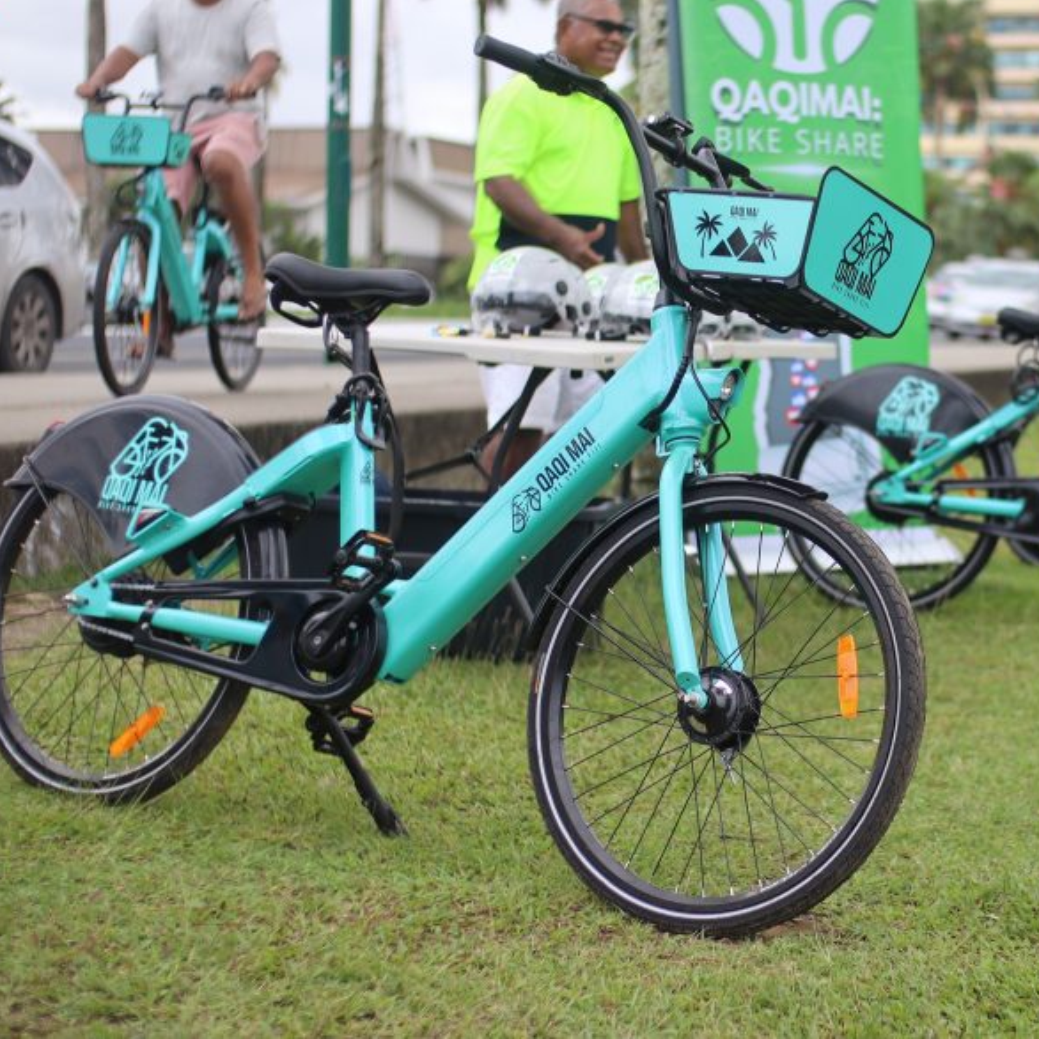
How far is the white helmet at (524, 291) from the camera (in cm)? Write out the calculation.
Opposite edges: (470, 294), (591, 294)
Real size: about 33.2 cm
Size in the image = 591 - 470 = 121 px
Focal length: about 2090 px
Depth = focal length * real size / size in the image = 2090 * 33.2 / 121 = 573.5 cm
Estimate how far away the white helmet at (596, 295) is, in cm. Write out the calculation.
Opposite edges: (605, 263), (592, 337)
Real size: about 20.7 cm
Size in the image = sqrt((605 - 592)^2 + (337 - 263)^2) = 75 px
Depth = focal length * real size / size in the image = 2090 * 20.7 / 75 = 576.8 cm
